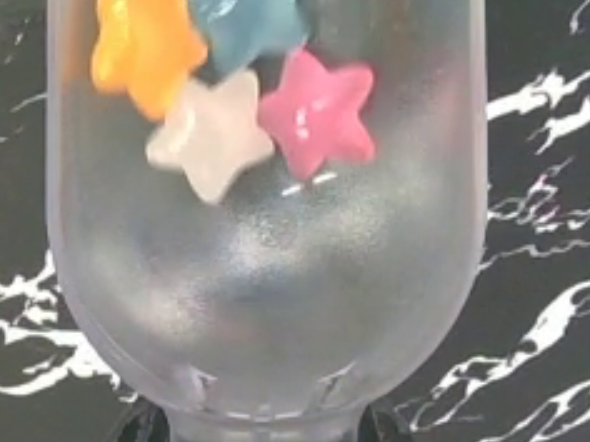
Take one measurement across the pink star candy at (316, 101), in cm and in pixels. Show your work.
Real size ≈ 1.3 cm
Opposite edges: (316, 58), (316, 171)
Size in the image = 171 - 58 = 113 px
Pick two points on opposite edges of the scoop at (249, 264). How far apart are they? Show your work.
Real size ≈ 5.3 cm
Opposite edges: (56, 264), (476, 264)
Size in the image = 476 - 56 = 420 px
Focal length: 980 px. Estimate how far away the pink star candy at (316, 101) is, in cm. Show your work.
Distance = focal length · real size / size in the image = 980 · 1.3 / 113 = 11.3 cm
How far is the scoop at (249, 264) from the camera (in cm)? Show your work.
Distance = focal length · real size / size in the image = 980 · 5.3 / 420 = 12.4 cm
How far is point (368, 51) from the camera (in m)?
0.116
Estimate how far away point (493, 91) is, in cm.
29.1
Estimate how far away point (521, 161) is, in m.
0.310
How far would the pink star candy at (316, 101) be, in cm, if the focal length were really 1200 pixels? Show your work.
Distance = focal length · real size / size in the image = 1200 · 1.3 / 113 = 13.8 cm
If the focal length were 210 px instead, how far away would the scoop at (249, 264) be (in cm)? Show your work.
Distance = focal length · real size / size in the image = 210 · 5.3 / 420 = 2.6 cm
